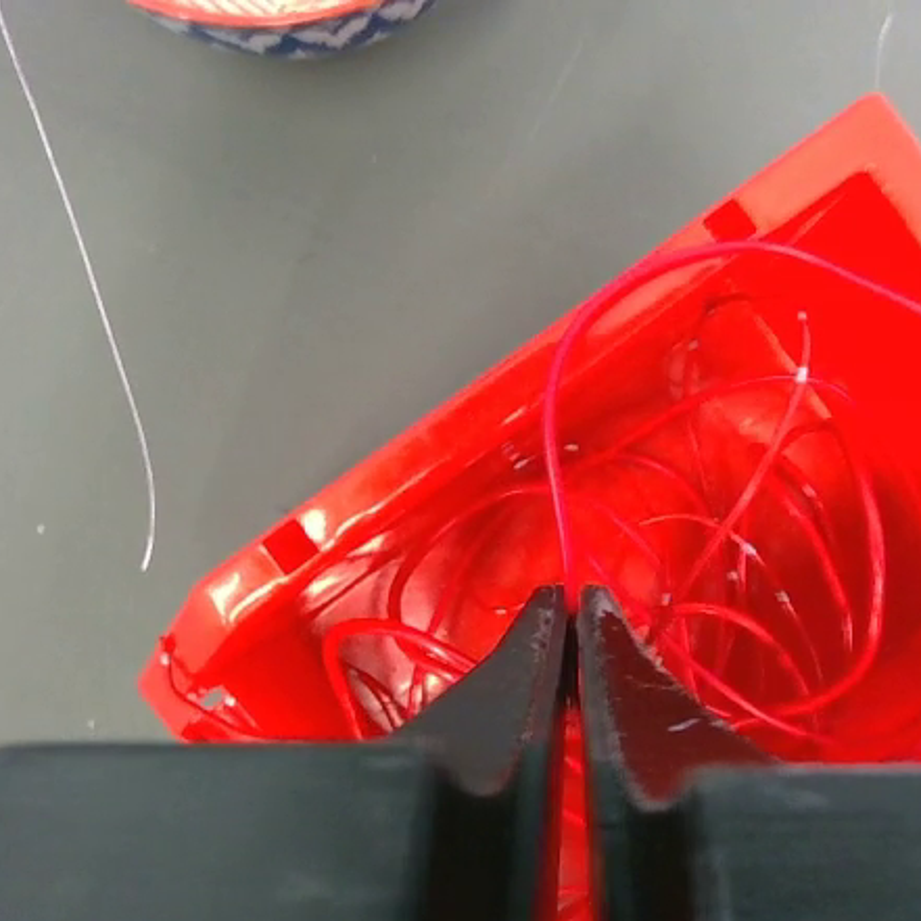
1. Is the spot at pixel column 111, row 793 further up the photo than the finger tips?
no
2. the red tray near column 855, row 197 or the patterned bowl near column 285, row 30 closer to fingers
red tray
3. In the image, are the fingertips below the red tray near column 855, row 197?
yes
